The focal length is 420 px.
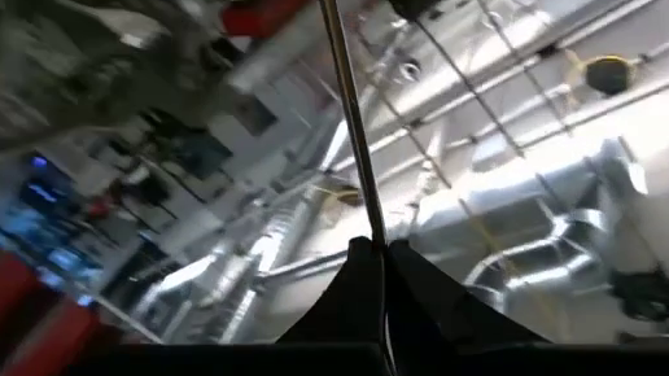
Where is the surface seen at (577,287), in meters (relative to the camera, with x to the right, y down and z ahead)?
(1.291, 0.526, 2.196)

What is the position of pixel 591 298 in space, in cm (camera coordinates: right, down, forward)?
(132.1, 56.9, 212.0)

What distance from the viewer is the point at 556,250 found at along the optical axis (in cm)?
230.0

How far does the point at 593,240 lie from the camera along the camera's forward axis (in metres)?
2.242

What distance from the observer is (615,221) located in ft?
7.480

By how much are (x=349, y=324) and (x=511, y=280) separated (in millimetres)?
2631

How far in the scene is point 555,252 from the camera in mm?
2303

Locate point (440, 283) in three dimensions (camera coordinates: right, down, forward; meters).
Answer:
(0.019, 0.018, 0.077)

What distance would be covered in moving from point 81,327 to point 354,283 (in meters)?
2.319

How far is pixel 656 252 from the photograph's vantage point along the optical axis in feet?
6.788

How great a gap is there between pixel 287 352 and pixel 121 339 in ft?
7.878

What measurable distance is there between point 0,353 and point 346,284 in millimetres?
2242

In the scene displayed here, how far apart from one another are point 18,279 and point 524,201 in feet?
9.238

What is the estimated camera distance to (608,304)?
6.735 feet

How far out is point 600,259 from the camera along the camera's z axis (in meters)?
2.183

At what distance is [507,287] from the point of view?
2.430 metres

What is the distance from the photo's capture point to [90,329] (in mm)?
1997
